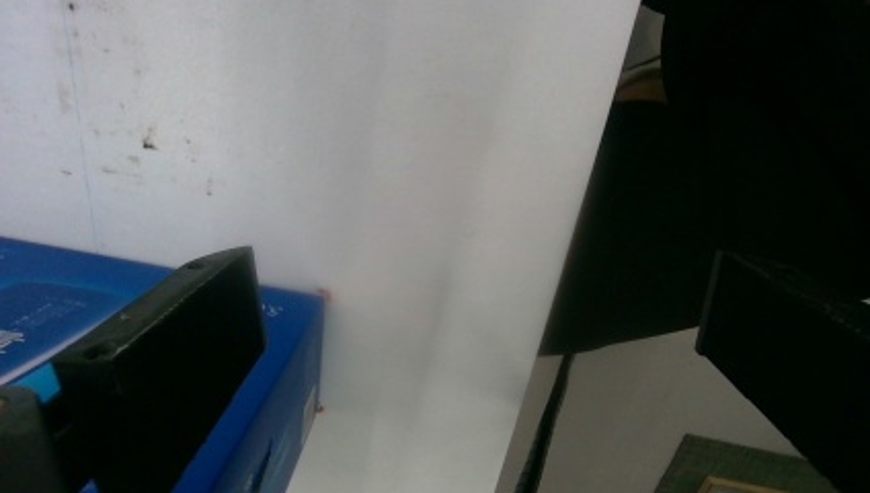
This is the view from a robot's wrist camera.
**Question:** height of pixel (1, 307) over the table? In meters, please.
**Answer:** 0.072 m.

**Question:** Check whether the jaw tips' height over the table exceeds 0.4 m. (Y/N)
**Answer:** N.

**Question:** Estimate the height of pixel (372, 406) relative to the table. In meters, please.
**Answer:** 0.000 m.

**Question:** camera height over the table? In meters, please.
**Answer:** 0.258 m.

